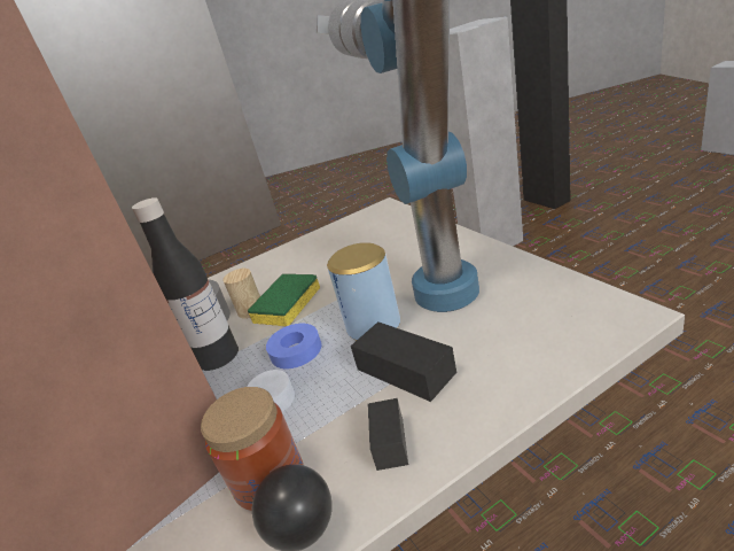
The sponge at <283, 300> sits 0.73 m from the camera.
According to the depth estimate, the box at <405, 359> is 0.54 m from the camera.
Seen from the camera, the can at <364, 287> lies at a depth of 0.59 m.
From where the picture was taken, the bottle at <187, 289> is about 0.61 m away.
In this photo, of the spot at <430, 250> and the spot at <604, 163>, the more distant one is the spot at <604, 163>.
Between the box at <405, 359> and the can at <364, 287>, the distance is 0.11 m.
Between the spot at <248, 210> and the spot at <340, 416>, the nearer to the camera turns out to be the spot at <340, 416>.
